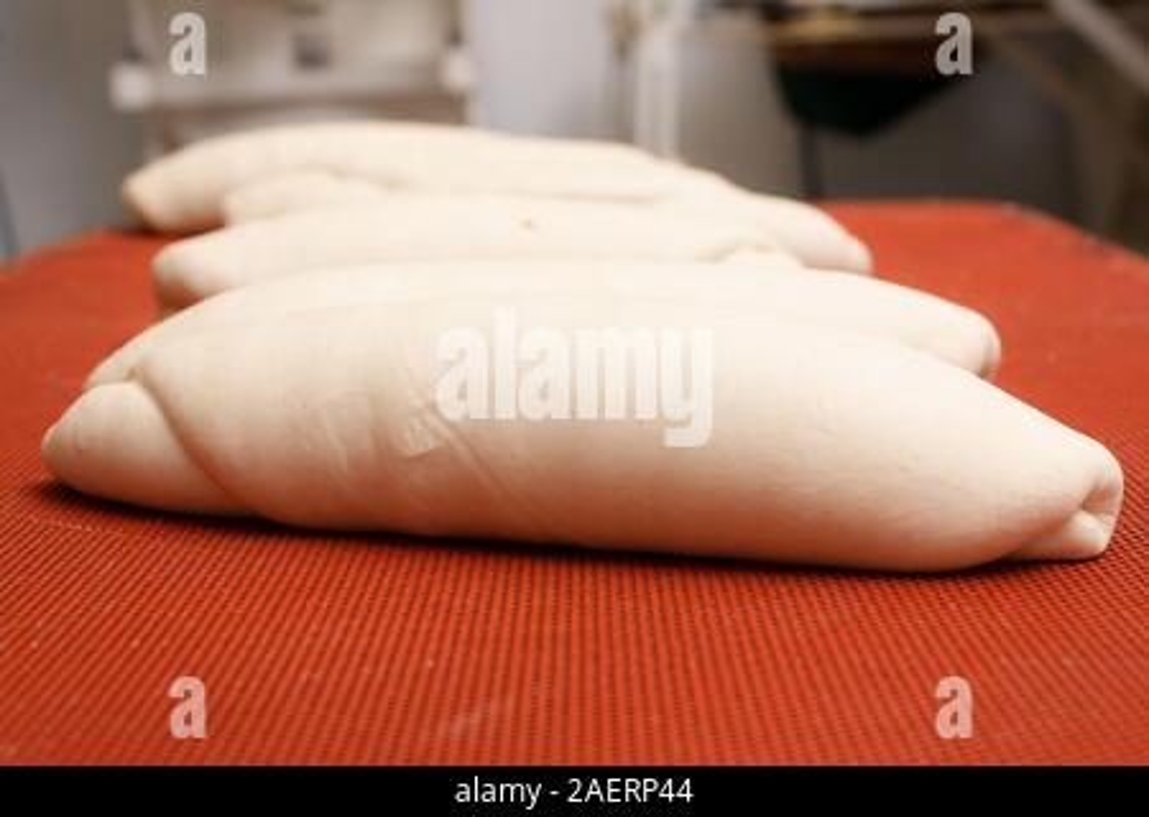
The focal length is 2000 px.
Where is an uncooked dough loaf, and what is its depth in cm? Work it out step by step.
Position in the image: (596, 481)
Edges: (75, 404), (1117, 473)
Span in the image = √((1117 − 75)² + (473 − 404)²) = 1044 px
Actual span ≈ 29.0 cm
Distance from the camera = focal length × actual span / span in the image = 2000 × 29.0 / 1044 = 55.6 cm
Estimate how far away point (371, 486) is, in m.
0.568
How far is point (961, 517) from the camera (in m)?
0.536
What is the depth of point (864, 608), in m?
0.528
